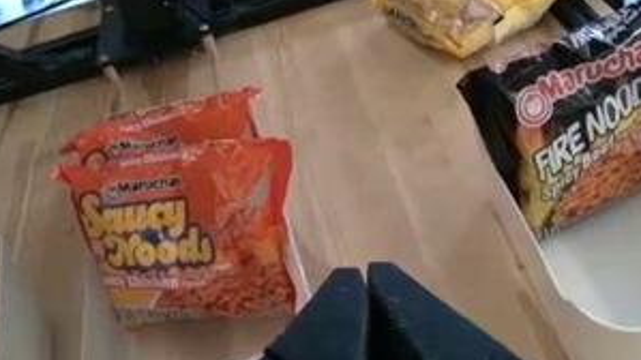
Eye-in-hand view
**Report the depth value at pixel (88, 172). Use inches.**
Around 16.4 in.

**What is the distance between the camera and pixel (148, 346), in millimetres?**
Depth: 459 mm.

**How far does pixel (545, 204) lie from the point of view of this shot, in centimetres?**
42.1 cm, roughly.

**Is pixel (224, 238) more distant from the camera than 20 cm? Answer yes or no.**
yes

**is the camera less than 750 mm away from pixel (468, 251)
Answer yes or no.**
yes

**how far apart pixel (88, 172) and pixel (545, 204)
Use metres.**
roughly 0.277 m

